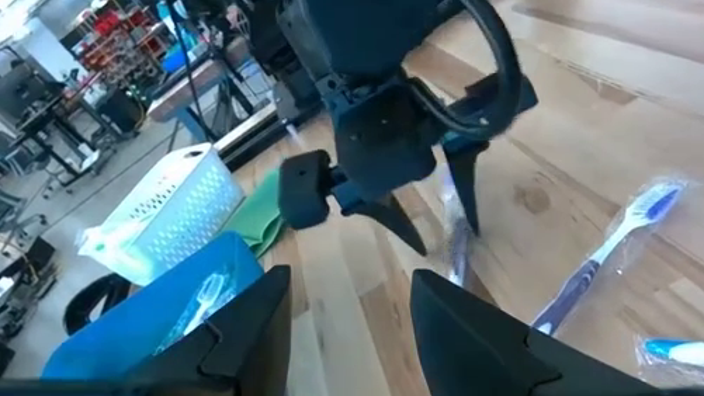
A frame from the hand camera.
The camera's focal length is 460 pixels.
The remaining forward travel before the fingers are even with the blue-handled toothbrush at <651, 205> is 16 centimeters.
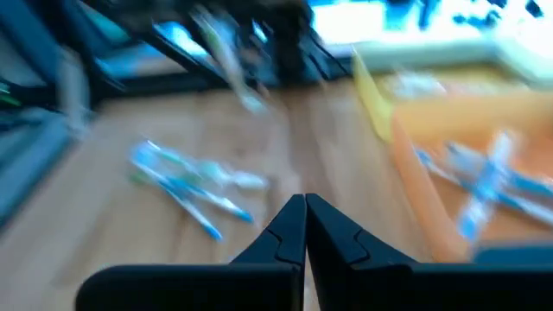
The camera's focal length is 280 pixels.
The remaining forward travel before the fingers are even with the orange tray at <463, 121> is 25 centimeters.
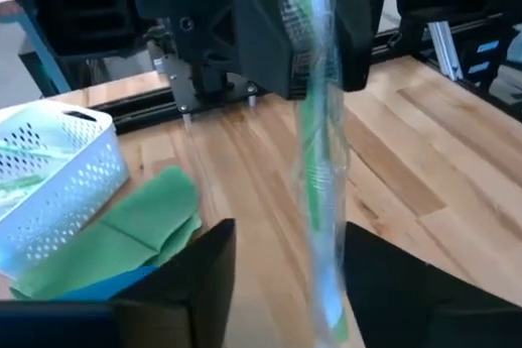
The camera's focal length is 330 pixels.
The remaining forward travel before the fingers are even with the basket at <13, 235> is 16 centimeters.
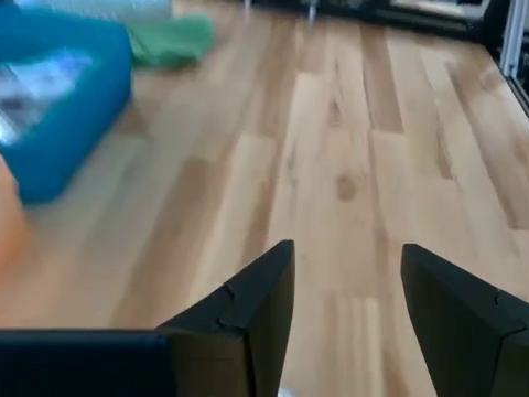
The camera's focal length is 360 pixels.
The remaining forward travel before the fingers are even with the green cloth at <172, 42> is 39 centimeters.
